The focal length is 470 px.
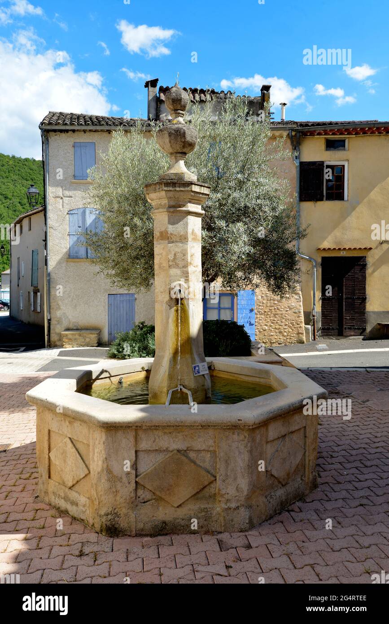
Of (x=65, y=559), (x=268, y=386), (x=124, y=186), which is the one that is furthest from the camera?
(x=124, y=186)

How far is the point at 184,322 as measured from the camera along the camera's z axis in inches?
195

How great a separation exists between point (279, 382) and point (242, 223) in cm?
670

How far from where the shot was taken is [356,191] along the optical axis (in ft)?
56.6

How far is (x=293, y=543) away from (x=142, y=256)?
29.4ft

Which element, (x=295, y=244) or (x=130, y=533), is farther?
(x=295, y=244)

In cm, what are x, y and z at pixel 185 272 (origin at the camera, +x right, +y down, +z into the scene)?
(-9, -42, 501)

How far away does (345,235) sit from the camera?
17.3 m

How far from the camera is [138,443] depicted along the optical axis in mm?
3797

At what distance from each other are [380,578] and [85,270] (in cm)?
1485

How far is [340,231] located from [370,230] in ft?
3.68

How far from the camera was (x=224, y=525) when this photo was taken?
3863 millimetres

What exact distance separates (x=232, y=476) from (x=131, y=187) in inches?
366

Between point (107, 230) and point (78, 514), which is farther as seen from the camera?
point (107, 230)

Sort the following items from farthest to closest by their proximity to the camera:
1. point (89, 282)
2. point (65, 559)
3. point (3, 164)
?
point (3, 164), point (89, 282), point (65, 559)

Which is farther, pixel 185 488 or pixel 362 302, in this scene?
pixel 362 302

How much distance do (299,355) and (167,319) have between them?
10261 millimetres

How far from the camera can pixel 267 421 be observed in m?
3.88

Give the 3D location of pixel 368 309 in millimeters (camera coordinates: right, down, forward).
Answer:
(6433, -91, 17516)

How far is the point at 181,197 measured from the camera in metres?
4.95

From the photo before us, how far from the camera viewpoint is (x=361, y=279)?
17359mm

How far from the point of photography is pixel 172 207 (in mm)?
4977

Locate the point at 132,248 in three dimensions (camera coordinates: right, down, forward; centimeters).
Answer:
(-153, -156, 1172)
